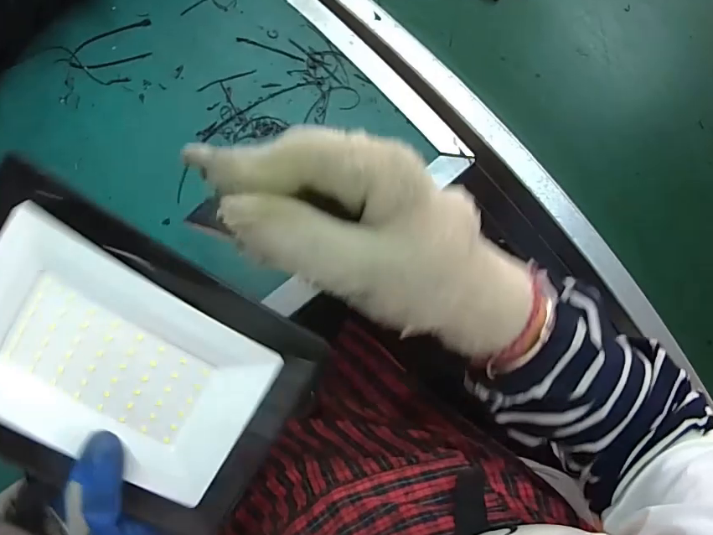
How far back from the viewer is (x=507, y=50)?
1.323ft

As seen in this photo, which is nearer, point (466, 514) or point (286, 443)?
point (466, 514)

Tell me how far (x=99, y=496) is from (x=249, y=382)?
9.5cm

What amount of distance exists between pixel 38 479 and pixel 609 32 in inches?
21.74

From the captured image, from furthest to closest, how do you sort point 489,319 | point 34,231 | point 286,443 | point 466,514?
point 286,443, point 466,514, point 489,319, point 34,231

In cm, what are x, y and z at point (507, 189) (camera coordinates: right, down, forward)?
(12.6, -6.1, 41.2)

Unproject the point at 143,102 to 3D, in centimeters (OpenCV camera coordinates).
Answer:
(-16.9, -13.2, 37.4)

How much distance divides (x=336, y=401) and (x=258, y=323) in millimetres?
286

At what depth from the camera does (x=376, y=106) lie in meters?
0.378

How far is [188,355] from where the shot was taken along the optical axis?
0.246 metres

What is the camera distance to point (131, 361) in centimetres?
22.9

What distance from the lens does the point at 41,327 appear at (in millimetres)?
205

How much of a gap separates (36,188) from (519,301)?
23.1 centimetres

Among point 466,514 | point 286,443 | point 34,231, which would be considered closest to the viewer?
point 34,231

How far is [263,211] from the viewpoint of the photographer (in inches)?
8.32

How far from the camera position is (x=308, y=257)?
0.216 meters

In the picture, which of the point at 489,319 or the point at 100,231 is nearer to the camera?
the point at 100,231

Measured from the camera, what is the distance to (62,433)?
0.676 ft

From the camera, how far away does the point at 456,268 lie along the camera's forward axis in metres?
0.224

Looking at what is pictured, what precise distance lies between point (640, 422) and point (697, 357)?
15.5 cm

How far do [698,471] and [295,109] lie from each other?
0.369m

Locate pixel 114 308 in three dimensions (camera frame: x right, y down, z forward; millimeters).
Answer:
(-112, 21, 224)
